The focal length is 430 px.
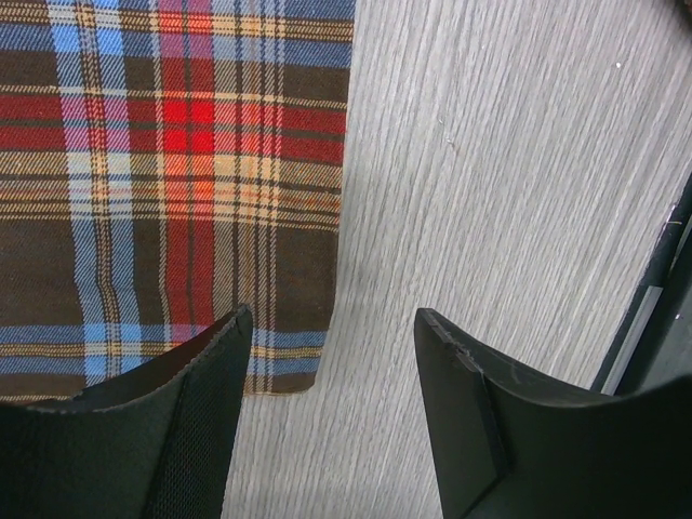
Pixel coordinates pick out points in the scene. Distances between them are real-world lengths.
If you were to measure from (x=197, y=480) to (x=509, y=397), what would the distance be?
0.066 m

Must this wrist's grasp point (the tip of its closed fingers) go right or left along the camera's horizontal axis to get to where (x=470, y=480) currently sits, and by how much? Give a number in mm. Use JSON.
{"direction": "right", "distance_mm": 30}

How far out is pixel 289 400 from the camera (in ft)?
0.631

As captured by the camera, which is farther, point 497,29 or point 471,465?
point 497,29

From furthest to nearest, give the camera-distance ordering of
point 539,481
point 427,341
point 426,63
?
point 426,63, point 427,341, point 539,481

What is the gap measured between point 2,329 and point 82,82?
0.097 metres

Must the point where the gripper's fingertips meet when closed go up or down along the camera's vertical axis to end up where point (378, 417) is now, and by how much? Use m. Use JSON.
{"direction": "down", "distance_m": 0.057}

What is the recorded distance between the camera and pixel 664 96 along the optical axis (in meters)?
0.173

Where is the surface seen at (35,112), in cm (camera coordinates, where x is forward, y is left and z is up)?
(13.5, 10.0, 4.8)

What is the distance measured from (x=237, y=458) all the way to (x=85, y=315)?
0.311ft

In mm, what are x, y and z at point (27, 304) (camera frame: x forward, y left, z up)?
(156, 119, -16)

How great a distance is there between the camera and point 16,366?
0.163 m

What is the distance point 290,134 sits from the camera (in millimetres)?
151

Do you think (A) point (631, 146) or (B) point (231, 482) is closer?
(A) point (631, 146)

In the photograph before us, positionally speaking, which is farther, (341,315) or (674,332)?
(674,332)

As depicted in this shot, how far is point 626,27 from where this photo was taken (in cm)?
16.0

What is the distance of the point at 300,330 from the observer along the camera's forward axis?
7.02 inches

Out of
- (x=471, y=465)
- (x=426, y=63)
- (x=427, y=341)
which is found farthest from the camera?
(x=426, y=63)

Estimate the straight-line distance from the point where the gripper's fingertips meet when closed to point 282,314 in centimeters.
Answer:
3.5

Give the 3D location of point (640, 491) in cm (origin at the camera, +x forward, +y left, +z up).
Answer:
(4.6, -3.2, -2.5)

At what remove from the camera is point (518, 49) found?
15.6 cm

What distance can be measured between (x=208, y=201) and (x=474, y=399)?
0.114m

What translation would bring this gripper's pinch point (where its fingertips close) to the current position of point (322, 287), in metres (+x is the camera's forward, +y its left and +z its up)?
(0.025, 0.007, 0.008)

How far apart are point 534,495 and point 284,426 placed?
0.486 feet

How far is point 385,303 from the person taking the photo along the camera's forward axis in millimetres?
183

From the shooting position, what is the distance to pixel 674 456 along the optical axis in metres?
0.042

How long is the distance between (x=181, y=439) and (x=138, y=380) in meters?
0.014
